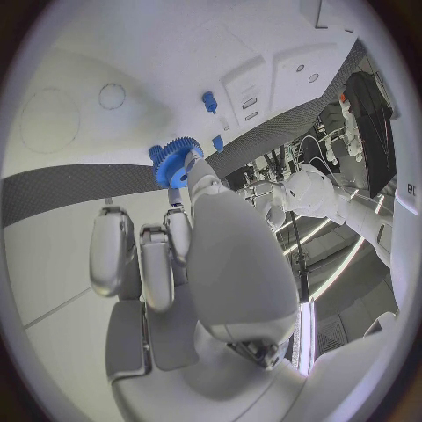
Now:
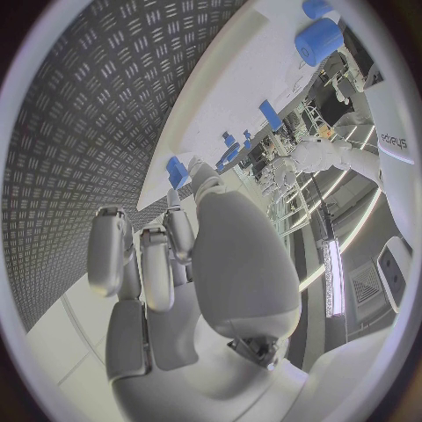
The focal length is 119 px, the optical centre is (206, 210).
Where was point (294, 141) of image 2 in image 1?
[281, 180]
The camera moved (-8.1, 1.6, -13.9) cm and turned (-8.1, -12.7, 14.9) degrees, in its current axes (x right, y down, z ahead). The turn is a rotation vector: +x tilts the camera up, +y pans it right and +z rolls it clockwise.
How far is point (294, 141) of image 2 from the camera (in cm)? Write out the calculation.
Same point in image 1: (281, 180)
Lens distortion: too large to triangulate
Estimated depth: about 64.0 cm
